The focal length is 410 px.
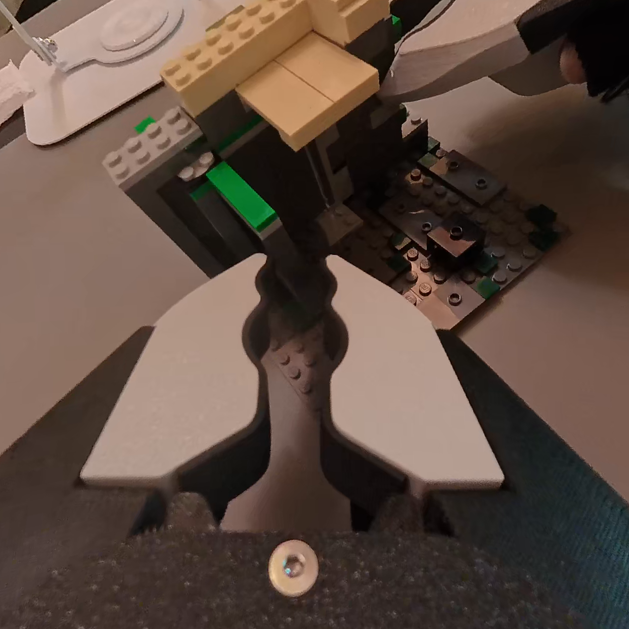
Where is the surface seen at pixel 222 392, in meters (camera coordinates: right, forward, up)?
(-0.017, 0.078, -0.014)

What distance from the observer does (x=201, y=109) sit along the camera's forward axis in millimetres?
122

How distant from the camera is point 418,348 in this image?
3.55 inches

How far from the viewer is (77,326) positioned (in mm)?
214

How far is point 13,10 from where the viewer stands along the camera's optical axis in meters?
2.202

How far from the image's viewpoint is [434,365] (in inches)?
3.39

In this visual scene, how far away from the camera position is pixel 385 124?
174mm

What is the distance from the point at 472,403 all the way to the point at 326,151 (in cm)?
12.1

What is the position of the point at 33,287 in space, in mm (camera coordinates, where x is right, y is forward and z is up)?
(-166, 234, 17)

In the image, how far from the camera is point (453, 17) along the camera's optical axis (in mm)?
128

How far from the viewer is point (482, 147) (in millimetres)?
196

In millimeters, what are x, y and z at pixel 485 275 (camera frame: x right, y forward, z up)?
(69, 166, 17)

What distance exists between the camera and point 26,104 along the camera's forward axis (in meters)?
0.316
